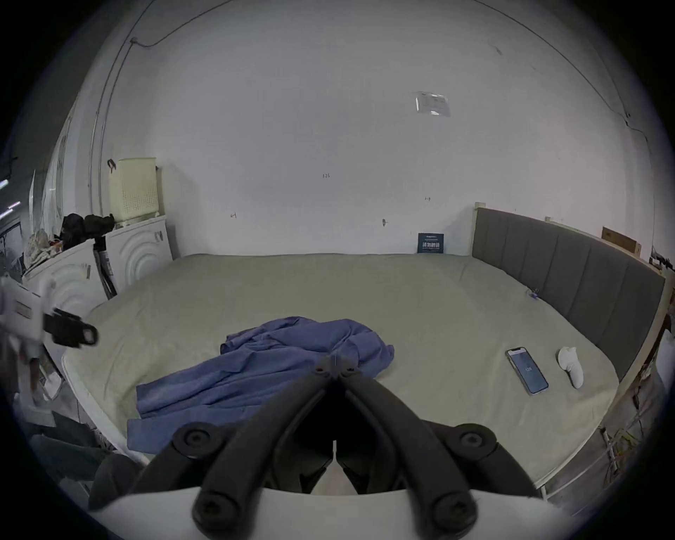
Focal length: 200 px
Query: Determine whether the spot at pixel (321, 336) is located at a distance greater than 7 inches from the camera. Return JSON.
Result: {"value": true}
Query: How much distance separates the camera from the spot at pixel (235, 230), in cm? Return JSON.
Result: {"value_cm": 122.8}
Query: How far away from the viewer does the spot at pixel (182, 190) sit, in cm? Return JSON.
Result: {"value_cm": 113.5}
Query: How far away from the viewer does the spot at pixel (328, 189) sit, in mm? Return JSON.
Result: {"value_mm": 1107}
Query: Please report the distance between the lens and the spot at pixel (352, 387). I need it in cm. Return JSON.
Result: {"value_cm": 7.7}
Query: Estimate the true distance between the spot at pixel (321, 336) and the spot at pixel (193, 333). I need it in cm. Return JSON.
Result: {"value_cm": 38.6}
